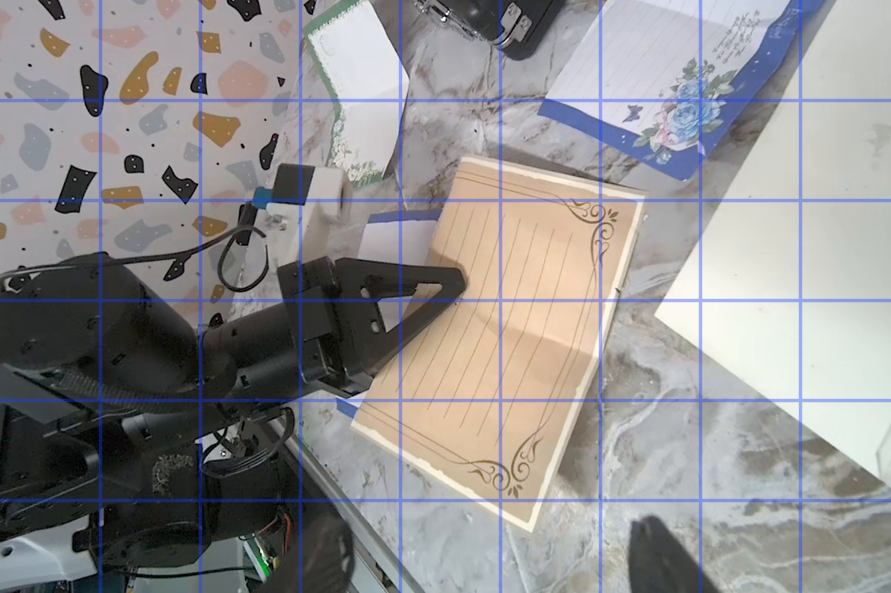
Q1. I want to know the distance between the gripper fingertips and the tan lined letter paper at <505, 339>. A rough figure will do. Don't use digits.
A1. twenty-one centimetres

